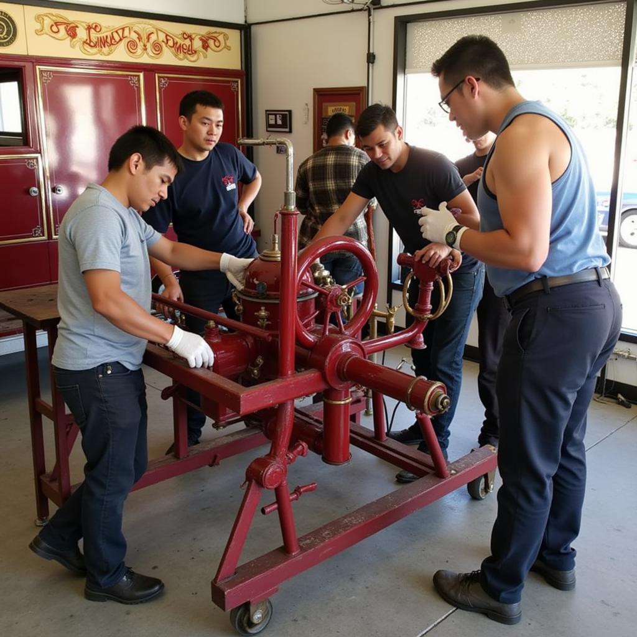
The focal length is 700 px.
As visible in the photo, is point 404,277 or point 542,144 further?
point 404,277

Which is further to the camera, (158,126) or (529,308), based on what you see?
(158,126)

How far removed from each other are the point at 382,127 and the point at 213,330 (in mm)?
1190

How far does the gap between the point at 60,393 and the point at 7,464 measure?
4.17 feet

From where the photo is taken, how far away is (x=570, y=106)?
4.40 meters

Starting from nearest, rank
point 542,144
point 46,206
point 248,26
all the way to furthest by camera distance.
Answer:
1. point 542,144
2. point 46,206
3. point 248,26

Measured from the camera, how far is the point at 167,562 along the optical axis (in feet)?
8.59

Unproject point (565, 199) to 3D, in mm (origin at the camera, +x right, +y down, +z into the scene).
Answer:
(698, -335, 1976)

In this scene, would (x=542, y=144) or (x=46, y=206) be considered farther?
(x=46, y=206)

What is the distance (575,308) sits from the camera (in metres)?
2.04

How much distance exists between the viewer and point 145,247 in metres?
2.34

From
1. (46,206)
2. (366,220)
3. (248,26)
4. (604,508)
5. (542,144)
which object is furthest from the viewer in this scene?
(248,26)

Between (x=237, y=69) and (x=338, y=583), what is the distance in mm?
4817

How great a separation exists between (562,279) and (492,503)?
1368 millimetres

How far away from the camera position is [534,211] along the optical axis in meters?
1.88

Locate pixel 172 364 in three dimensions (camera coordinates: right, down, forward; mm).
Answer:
(-472, 147, 2256)

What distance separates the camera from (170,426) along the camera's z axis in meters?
3.85

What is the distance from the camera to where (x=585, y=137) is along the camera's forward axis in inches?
171

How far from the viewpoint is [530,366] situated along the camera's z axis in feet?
6.77

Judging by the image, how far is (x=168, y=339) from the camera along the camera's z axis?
2.10 meters

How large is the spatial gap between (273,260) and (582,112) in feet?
9.33

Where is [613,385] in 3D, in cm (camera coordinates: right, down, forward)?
(182, 42, 432)

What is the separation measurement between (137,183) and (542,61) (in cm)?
315
